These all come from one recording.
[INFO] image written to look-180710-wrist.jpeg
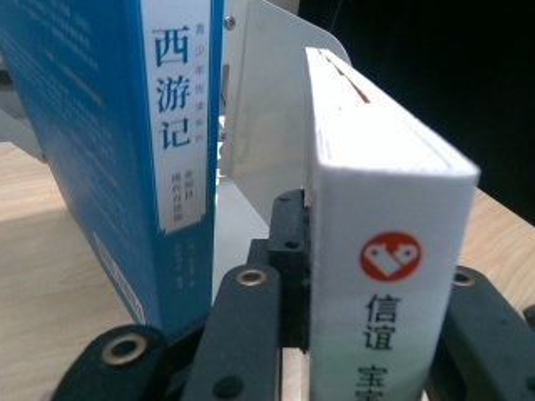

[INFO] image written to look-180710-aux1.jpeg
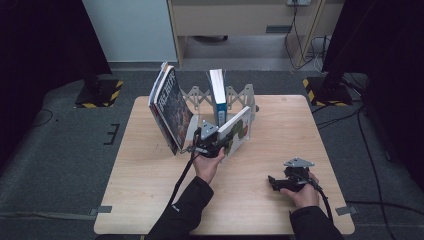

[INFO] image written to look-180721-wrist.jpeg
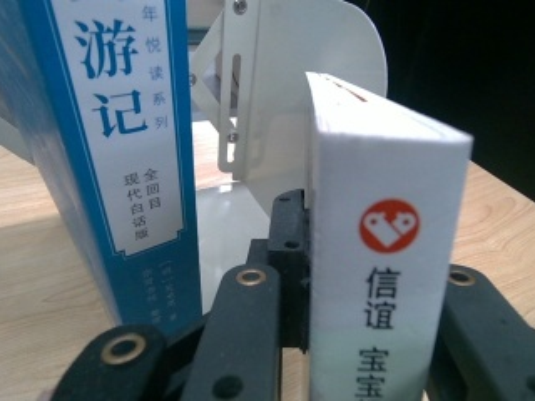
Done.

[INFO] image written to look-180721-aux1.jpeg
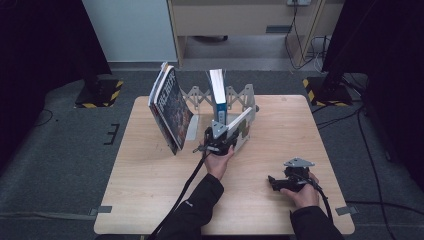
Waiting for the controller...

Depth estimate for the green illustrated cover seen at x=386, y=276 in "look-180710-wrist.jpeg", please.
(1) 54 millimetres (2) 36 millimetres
(1)
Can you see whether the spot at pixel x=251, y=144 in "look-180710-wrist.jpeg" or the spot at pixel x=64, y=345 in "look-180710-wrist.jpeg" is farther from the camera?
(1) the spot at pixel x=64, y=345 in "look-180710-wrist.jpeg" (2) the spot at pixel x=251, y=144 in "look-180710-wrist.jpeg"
(2)
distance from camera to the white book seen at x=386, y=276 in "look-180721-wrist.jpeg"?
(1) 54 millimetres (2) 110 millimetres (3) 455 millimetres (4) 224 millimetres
(1)
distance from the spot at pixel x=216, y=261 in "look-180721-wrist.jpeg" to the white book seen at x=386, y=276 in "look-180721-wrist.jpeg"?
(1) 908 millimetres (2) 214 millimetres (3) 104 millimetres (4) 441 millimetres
(2)
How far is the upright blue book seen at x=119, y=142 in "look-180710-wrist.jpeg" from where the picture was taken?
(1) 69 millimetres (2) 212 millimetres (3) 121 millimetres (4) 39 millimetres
(3)
